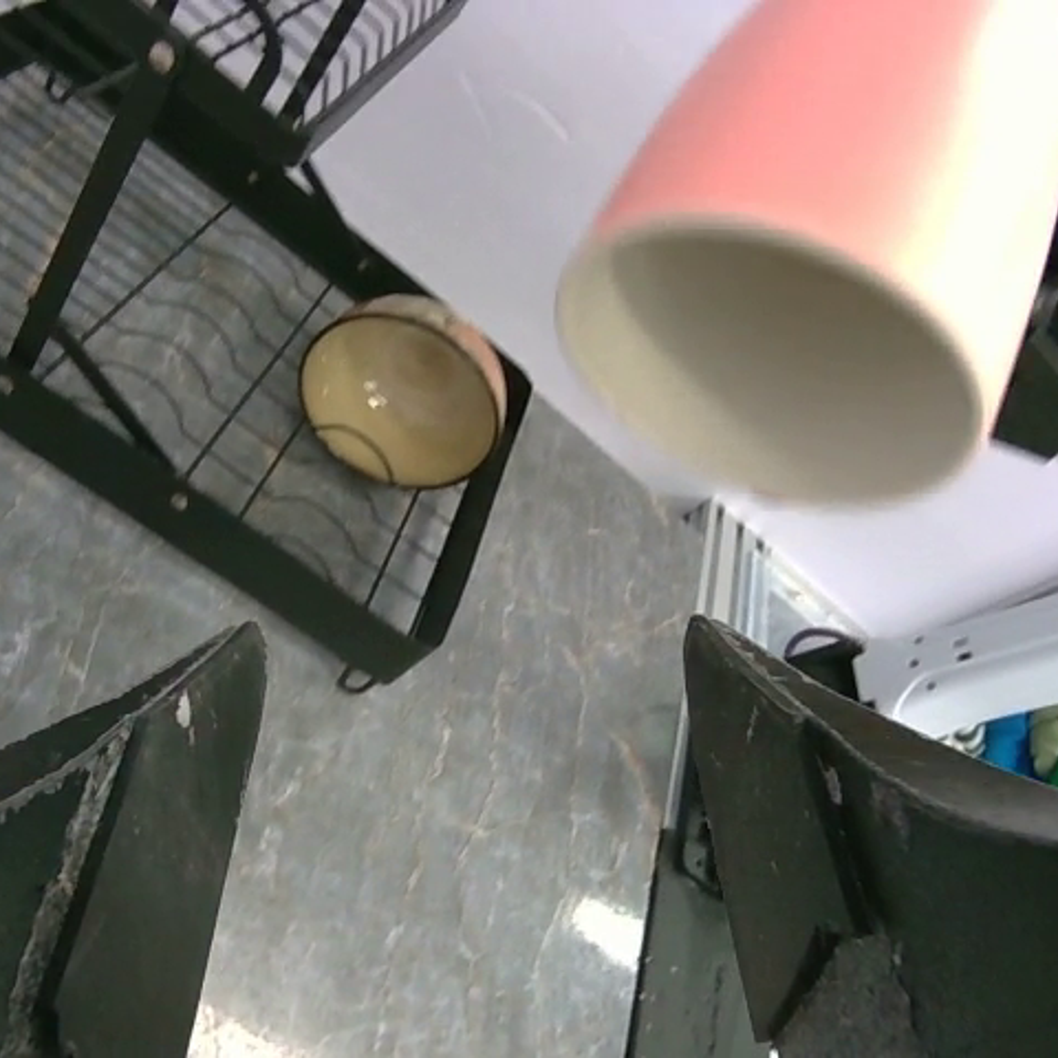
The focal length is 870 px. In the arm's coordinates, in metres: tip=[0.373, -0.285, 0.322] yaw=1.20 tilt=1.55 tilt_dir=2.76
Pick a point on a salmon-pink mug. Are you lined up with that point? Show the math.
Salmon-pink mug: at (854, 115)
Where the gripper would land, going straight down: (60, 969)
Offset right in the picture ≈ 0.015 m
Offset up in the picture ≈ 0.057 m
Picture right, in the arm's axes = (cos(yaw), sin(yaw)) = (cos(1.20), sin(1.20)) = (0.362, 0.932)
Picture up, in the arm's axes = (-sin(yaw), cos(yaw)) = (-0.932, 0.362)
Move = offset right × picture right + offset up × picture up = 0.015 × (0.362, 0.932) + 0.057 × (-0.932, 0.362) = (-0.048, 0.035) m
Goal = tip + move = (0.373, -0.285) + (-0.048, 0.035) = (0.325, -0.250) m
Distance to move = √((-0.048)² + 0.035²) = 0.059 m
Lined up (within 0.02 m)? 0.059 ≥ 0.02, so no
